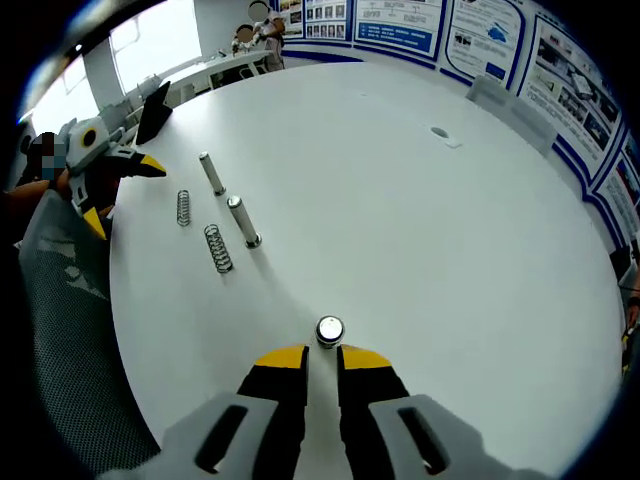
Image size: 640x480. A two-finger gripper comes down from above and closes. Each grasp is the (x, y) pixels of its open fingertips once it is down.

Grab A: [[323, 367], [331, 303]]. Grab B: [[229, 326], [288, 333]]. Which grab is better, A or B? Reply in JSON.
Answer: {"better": "A", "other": "misses"}

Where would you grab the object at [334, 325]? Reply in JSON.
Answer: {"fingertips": [[302, 328], [356, 340]]}

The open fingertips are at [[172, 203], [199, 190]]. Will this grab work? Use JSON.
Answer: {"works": true}

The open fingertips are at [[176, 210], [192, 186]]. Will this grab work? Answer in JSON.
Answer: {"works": false, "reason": "slips"}

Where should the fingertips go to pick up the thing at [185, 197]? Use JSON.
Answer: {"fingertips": [[174, 211], [195, 203]]}

